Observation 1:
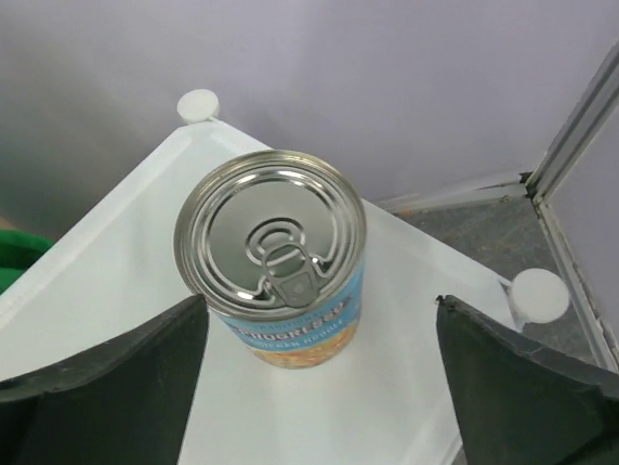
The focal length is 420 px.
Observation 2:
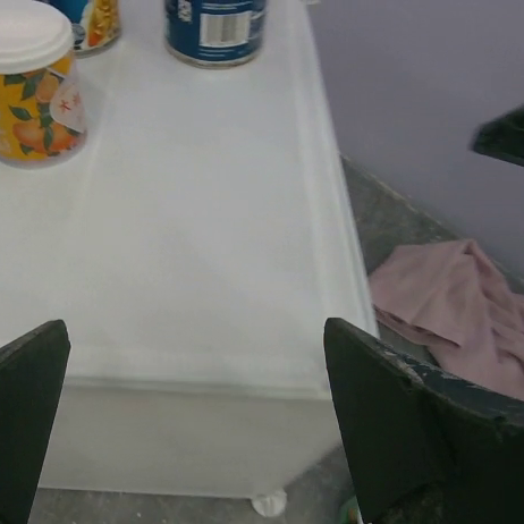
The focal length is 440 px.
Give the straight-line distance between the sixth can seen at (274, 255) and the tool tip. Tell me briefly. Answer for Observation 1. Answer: 4.6cm in a straight line.
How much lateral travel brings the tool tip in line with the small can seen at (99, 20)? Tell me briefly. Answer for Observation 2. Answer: Roughly 7.4cm left for the small can seen at (99, 20).
